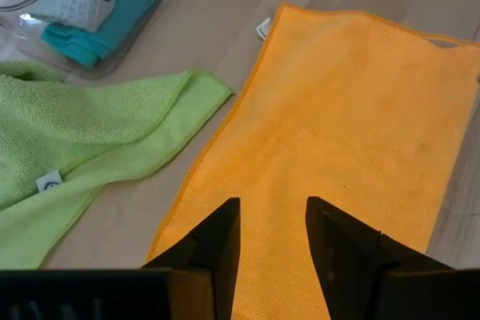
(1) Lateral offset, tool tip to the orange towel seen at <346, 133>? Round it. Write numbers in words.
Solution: eight centimetres right
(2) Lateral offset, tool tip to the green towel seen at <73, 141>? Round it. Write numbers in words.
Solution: sixteen centimetres left
